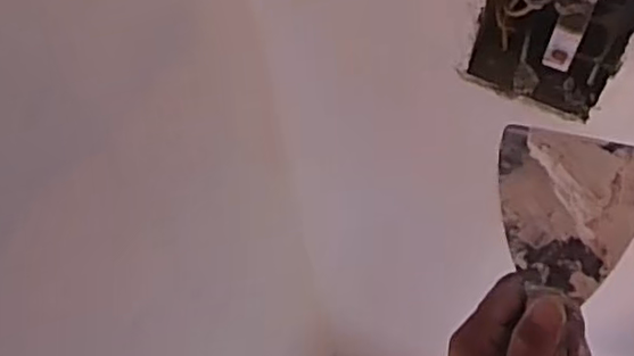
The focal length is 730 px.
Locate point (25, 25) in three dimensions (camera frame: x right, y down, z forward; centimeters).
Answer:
(-16.4, -8.6, 42.5)

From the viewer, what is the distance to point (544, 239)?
414mm

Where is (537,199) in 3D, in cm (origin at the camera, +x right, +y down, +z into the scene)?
(12.9, 1.3, 41.4)

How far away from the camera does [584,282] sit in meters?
0.415

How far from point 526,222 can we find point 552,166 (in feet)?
0.125

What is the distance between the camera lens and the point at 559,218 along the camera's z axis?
415 mm

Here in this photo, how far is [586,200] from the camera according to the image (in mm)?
386

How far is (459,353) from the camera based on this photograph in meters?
0.413

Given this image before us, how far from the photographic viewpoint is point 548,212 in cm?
41.5

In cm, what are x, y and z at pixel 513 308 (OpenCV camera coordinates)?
(11.5, 7.6, 41.7)

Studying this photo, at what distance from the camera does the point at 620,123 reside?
507mm

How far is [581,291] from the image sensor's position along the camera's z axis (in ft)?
1.362

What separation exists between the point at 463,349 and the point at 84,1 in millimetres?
307

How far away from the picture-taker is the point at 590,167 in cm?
39.2

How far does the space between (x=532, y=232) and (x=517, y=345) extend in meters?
0.065
